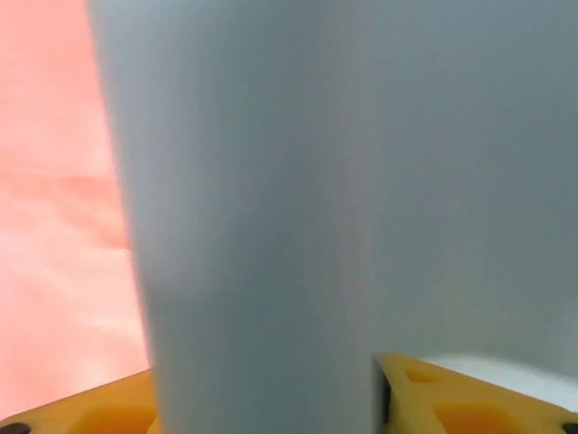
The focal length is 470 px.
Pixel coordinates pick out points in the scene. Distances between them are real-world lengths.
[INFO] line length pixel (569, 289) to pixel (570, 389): 2.3 cm
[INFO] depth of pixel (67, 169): 13.5 cm
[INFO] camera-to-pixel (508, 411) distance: 6.8 cm
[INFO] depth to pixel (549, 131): 8.2 cm
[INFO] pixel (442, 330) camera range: 10.4 cm
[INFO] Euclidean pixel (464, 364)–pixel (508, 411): 3.7 cm
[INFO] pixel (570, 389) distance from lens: 9.7 cm
